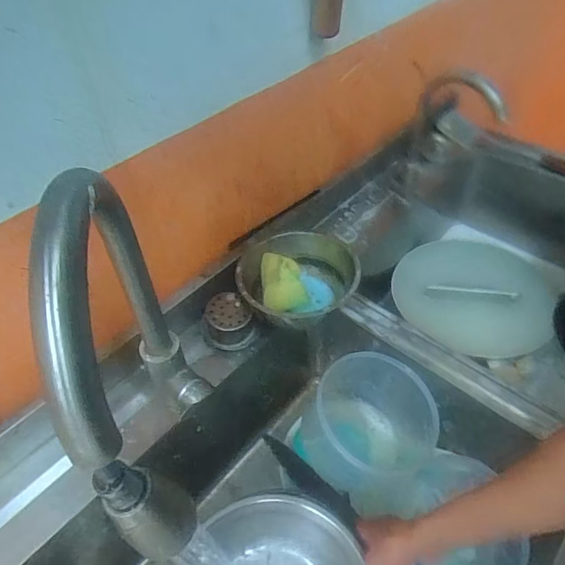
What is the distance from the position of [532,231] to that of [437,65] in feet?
1.879

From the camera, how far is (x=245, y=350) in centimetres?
63.7

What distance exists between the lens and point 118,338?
57.4 centimetres

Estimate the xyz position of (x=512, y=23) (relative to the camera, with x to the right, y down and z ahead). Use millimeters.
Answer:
(682, -767, 1354)

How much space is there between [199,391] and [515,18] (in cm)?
147.2

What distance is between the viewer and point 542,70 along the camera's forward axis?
155.3cm

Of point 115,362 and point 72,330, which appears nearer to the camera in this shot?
point 72,330

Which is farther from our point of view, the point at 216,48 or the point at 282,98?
the point at 216,48

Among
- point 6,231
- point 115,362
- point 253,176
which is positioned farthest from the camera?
point 253,176

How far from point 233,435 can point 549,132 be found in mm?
1650

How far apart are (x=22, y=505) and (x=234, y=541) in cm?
24.5

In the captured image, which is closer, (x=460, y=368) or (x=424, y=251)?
(x=460, y=368)

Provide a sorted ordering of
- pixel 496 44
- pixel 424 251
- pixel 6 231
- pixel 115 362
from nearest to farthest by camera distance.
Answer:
1. pixel 6 231
2. pixel 115 362
3. pixel 424 251
4. pixel 496 44

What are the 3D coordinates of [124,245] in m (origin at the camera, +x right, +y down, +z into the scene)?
(-0.134, -0.032, 0.387)

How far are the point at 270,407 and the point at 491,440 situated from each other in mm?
343

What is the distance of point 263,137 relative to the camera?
24.40 inches

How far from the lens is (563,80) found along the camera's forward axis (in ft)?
5.261

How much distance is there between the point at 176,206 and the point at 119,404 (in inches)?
10.39

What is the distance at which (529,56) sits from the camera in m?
1.489

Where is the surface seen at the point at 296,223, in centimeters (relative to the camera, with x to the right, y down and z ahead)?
(2.2, -9.7, 75.0)

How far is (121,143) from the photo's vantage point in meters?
0.476

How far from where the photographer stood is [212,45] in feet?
2.174

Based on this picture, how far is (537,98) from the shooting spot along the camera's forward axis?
1.598 m
